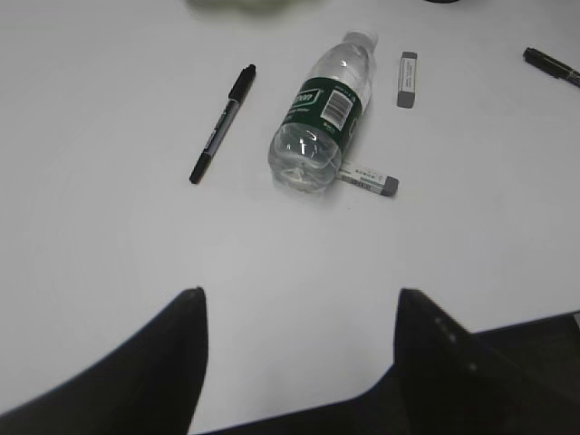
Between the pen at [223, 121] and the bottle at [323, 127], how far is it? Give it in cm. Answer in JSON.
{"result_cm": 10.7}
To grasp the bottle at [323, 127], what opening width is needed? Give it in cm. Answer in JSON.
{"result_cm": 5.7}
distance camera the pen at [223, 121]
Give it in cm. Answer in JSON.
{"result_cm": 40.6}
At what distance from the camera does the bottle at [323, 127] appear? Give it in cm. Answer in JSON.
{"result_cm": 34.6}
